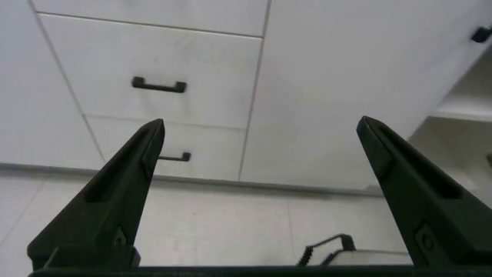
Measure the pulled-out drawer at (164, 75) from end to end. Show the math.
True size ≈ 37.1 cm
Endpoints: (62, 64), (253, 85)
Apparent size = sqrt((253 - 62)^2 + (85 - 64)^2) = 192 px
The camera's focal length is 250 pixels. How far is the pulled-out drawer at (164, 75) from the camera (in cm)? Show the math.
Distance = focal length * true size / apparent size = 250 * 37.1 / 192 = 48.3 cm
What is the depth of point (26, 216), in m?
0.690
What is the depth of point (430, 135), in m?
0.924
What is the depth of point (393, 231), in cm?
80.0
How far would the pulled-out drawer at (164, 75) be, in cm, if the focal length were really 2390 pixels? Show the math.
Distance = focal length * true size / apparent size = 2390 * 37.1 / 192 = 461.8 cm
